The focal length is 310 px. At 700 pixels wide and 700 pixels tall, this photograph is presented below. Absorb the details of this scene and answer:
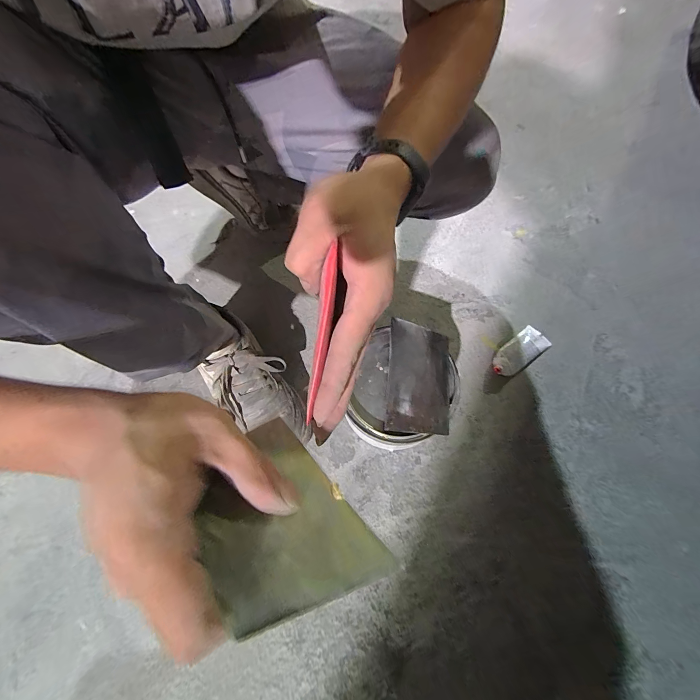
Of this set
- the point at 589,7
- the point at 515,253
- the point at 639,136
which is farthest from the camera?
the point at 589,7

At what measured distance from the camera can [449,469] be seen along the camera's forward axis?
0.447m

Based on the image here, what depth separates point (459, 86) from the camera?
0.254 m

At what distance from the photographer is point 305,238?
0.580 feet

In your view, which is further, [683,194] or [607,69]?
[607,69]

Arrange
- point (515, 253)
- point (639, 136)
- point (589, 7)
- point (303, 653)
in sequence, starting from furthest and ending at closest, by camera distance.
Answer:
1. point (589, 7)
2. point (639, 136)
3. point (515, 253)
4. point (303, 653)

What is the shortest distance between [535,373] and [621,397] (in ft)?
0.414

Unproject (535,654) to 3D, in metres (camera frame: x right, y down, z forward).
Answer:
(0.213, 0.350, 0.355)

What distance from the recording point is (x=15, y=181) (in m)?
0.154

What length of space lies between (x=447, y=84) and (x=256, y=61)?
0.598 ft

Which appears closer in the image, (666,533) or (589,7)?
(666,533)

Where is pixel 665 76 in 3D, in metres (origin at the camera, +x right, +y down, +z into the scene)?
(0.696, -0.605, 0.683)

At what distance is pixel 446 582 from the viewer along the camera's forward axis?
1.278ft

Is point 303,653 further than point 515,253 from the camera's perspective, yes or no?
No

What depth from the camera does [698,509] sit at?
1.337 ft

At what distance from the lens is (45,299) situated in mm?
179

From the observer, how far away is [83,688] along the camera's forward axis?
14.25 inches

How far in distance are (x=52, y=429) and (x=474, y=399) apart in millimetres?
478

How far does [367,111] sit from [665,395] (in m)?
0.579

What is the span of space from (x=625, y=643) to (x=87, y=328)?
2.085ft

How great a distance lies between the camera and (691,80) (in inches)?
27.34

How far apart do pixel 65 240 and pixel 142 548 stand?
18.0 centimetres

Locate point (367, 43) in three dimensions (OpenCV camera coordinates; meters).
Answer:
(0.019, -0.326, 0.328)
